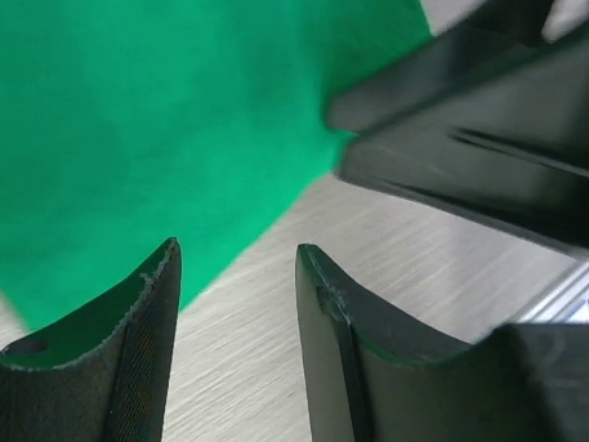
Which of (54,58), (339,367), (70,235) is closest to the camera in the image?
(339,367)

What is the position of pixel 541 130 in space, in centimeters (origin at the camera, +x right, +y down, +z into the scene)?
(7.1, -2.6, 14.9)

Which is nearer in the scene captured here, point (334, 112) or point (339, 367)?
point (339, 367)

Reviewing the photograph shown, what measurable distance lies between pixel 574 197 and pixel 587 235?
12 mm

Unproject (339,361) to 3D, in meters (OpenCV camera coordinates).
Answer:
(0.007, 0.022, 0.081)

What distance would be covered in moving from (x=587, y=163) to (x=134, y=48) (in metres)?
0.158

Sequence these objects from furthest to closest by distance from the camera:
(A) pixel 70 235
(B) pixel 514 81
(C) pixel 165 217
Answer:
(C) pixel 165 217 → (A) pixel 70 235 → (B) pixel 514 81

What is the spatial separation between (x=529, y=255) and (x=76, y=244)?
1.459 ft

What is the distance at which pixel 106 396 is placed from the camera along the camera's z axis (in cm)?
6.3

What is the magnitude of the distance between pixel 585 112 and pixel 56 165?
177 millimetres

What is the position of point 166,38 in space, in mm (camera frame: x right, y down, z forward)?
(-51, -73, 193)

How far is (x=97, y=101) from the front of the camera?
18.6 centimetres

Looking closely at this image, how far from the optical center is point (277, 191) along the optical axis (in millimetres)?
257

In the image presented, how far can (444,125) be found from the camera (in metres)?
0.149

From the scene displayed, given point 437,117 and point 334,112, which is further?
point 334,112

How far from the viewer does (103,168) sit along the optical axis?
19.6 centimetres

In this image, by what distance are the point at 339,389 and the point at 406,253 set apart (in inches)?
11.65

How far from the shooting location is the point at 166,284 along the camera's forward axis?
0.114 metres

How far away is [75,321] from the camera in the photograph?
0.084 metres

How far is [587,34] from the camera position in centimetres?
13.6

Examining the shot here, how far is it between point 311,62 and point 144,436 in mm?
186

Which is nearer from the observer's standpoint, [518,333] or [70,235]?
[518,333]

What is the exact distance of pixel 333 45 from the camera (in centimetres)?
23.8
